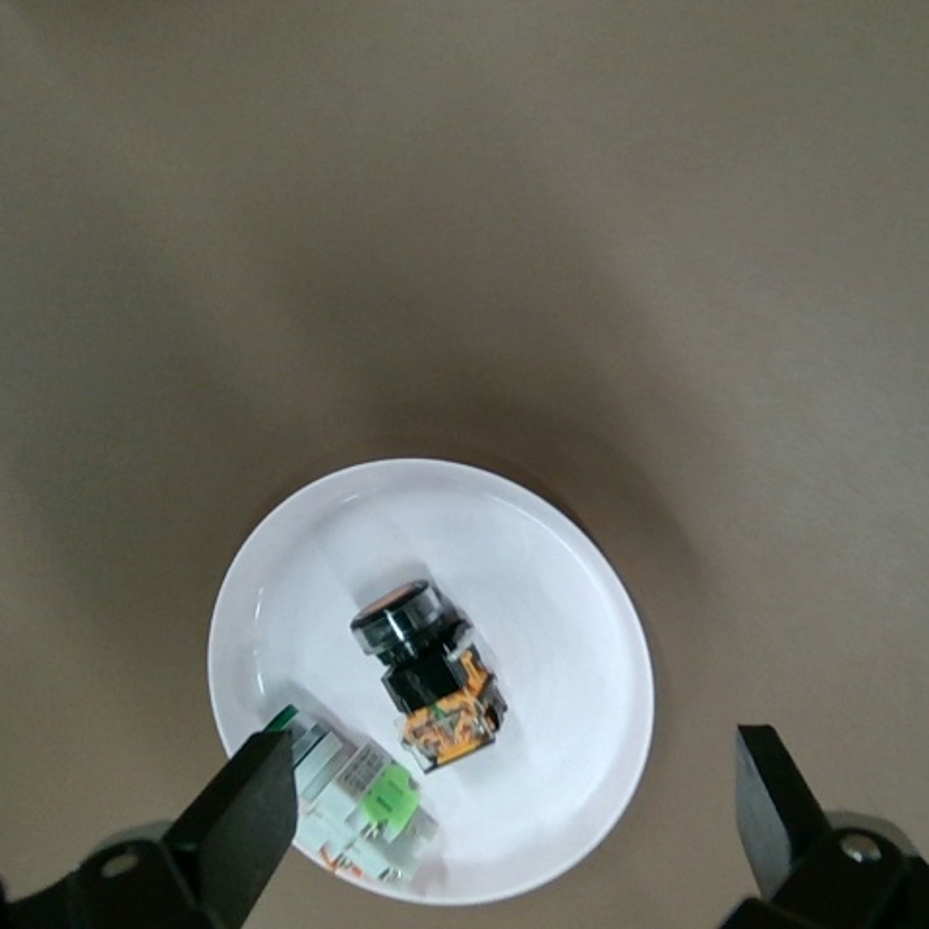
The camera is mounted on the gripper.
### do i go right to grab the silver-and-green switch at (357, 806)? Answer yes or no.
no

### In the approach direction, what's the distance between the fingertips and the silver-and-green switch at (357, 806)? Report lengths in millimetres.
About 121mm, forward only.

### The white plate at (560, 599) within 67mm of the fingers' ends? Answer yes or no.
no

